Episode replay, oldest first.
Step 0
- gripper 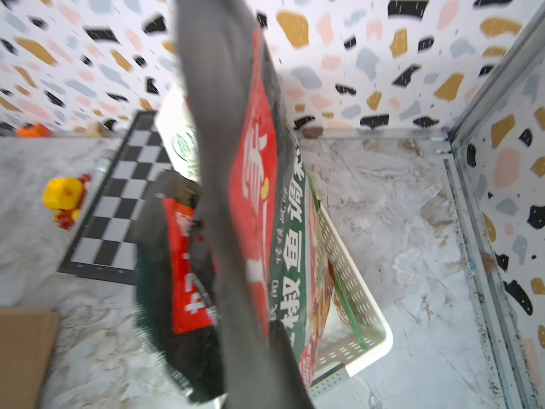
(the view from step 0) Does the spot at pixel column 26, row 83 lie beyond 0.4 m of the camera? Yes.
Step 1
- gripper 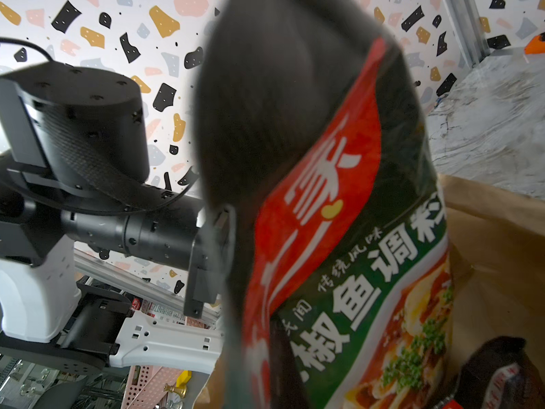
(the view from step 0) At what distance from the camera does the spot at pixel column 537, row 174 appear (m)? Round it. About 0.34 m.
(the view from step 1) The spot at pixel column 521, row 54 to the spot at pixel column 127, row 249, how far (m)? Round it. About 0.76 m.
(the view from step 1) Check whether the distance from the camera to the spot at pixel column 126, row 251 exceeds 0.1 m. Yes.
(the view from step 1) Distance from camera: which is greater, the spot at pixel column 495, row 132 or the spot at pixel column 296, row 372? The spot at pixel column 495, row 132.
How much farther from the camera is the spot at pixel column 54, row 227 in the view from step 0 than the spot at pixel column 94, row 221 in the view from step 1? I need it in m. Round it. 0.30 m.
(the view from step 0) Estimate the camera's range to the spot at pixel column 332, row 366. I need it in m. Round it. About 0.27 m.
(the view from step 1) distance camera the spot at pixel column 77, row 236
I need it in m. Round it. About 0.17 m.
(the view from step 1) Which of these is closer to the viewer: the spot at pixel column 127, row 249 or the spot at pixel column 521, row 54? The spot at pixel column 127, row 249.
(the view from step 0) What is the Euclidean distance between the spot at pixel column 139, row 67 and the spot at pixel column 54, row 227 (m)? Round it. About 0.36 m.
